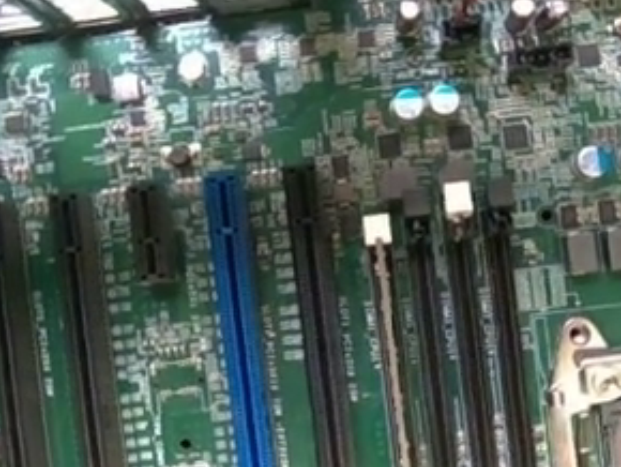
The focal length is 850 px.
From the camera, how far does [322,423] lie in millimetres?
216

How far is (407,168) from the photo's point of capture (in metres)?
0.222

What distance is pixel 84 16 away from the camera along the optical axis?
0.222 m

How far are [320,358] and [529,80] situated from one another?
3.62 inches

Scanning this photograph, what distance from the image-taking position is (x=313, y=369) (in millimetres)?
216

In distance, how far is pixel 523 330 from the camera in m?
0.221

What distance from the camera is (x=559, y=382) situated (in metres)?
0.219

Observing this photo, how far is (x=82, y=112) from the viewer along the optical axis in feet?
0.757

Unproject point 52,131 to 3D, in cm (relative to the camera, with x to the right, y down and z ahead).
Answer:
(-6.9, -2.7, 23.1)

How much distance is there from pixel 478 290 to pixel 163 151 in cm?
9.2

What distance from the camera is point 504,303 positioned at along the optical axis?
216 millimetres

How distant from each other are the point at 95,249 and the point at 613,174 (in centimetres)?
13.9

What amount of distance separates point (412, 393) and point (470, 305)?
0.028m

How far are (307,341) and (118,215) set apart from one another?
0.062 metres

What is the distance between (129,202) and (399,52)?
8.1 cm

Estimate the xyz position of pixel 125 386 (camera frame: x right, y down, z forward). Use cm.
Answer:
(-4.9, 4.1, 22.8)

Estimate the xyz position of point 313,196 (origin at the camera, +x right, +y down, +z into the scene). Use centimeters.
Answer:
(0.1, -1.0, 21.6)

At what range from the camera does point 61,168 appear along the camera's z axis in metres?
0.231
